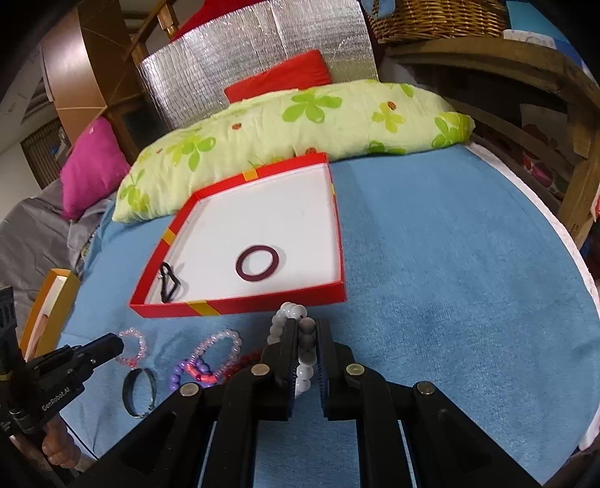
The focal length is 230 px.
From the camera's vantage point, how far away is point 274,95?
575mm

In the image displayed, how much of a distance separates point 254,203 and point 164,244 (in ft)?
0.52

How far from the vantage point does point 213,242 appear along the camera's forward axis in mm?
303

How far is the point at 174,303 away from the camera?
0.21m

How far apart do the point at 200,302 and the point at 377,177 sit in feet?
0.95

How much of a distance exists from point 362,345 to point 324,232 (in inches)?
5.32

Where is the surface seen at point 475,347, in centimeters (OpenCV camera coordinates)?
(13.3, 6.4, 13.5)

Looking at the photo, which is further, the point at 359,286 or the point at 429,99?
the point at 429,99

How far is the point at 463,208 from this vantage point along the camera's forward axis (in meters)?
0.23

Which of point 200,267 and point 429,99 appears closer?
point 200,267

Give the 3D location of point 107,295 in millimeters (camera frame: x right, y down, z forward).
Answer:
(-382, 59, 325)

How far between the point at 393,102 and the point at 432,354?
40.2cm

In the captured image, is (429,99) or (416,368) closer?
(416,368)

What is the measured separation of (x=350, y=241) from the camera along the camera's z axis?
0.24 metres

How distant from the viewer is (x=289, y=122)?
1.069ft

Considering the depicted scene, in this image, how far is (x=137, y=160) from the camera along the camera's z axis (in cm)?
48.1

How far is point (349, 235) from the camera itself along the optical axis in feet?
0.82

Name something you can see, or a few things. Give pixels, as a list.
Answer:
- white bead bracelet [305, 372]
